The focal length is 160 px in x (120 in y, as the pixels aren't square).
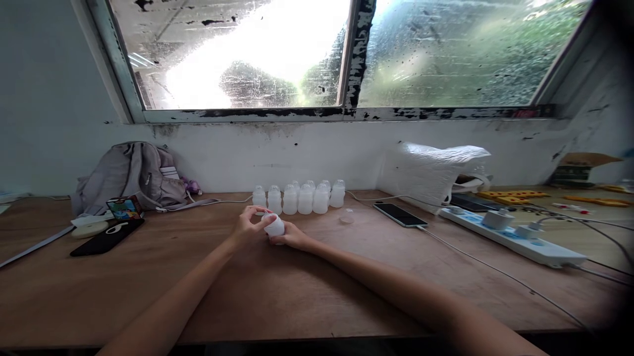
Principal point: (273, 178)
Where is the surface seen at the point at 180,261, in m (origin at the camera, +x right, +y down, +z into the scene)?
(-0.200, 0.236, 0.337)

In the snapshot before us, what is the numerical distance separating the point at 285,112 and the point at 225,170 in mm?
438

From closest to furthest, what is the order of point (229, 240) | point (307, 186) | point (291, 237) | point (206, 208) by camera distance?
point (229, 240), point (291, 237), point (307, 186), point (206, 208)

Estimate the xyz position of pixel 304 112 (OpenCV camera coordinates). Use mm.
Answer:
(129, -375, 668)

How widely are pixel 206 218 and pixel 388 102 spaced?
100.6cm

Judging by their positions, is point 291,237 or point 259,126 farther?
point 259,126

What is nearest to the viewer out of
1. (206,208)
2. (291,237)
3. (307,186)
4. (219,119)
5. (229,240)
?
(229,240)

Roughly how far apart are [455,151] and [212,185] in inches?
37.39

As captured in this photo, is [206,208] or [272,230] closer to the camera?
[272,230]

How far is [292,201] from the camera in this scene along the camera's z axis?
530mm

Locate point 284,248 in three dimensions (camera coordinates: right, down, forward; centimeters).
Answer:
(2.6, 21.9, 37.3)

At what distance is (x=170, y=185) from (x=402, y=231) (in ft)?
2.724

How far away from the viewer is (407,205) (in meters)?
0.614

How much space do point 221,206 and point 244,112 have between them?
52.7 centimetres

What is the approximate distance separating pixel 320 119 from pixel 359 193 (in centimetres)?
48.1

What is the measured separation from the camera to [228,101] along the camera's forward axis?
3955 millimetres

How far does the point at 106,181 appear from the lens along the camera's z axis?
0.627 meters

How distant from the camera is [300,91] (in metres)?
6.190

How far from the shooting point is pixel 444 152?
51.9 cm

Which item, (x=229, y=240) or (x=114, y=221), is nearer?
(x=229, y=240)

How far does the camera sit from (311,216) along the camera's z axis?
1.755ft

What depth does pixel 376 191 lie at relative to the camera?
30.52 inches

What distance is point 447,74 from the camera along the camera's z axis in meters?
0.662
